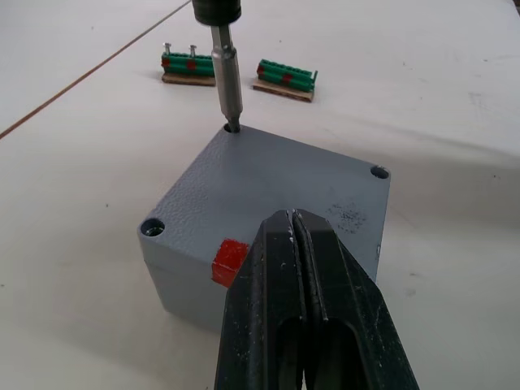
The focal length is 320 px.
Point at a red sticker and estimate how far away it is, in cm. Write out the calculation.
Location: (231, 252)
Edges: (217, 282), (238, 241)
Size in the image = √((238 - 217)² + (282 - 241)²) = 46 px
Actual size ≈ 1.5 cm
Depth = focal length · actual size / size in the image = 320 · 1.5 / 46 = 10.4 cm
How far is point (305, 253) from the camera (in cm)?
7.2
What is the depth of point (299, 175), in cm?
13.2
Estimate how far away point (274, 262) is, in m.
0.07
